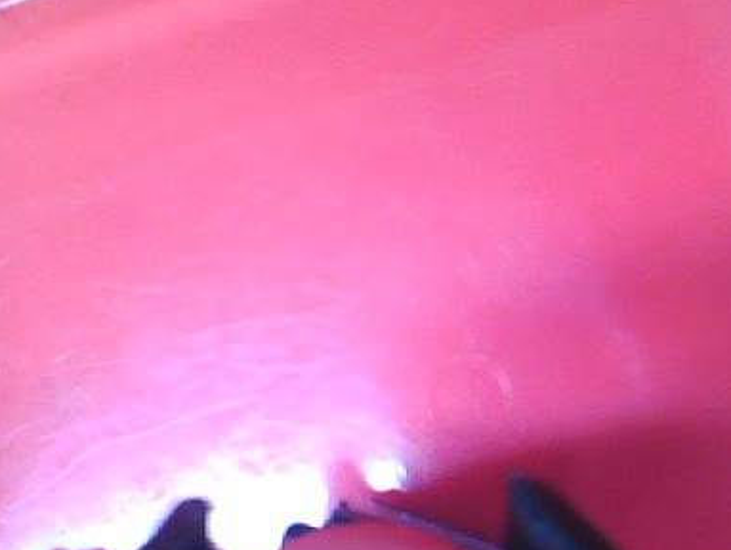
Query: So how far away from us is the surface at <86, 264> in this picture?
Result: 7.4 inches
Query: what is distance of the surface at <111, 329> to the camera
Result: 7.3 inches
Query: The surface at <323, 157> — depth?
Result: 7.4 inches
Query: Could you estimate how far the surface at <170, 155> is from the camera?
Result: 7.5 inches
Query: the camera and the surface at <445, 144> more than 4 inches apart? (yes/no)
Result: yes
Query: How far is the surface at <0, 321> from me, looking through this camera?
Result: 7.4 inches
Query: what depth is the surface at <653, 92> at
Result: 7.1 inches
